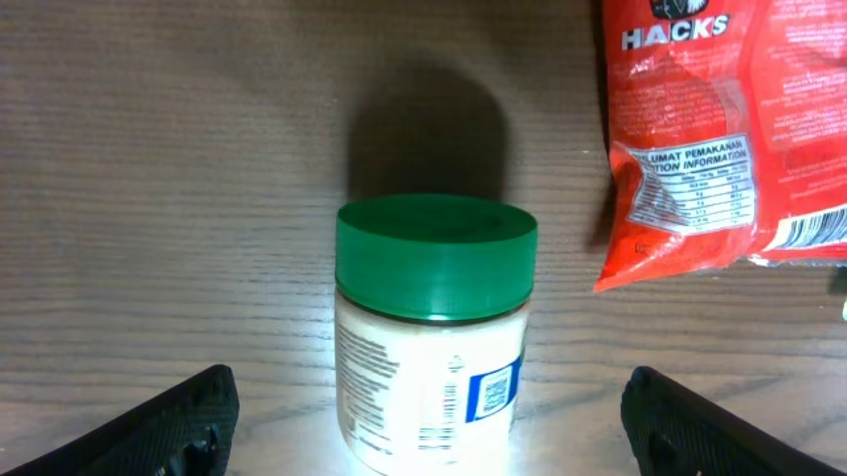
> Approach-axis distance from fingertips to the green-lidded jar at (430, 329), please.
24 millimetres
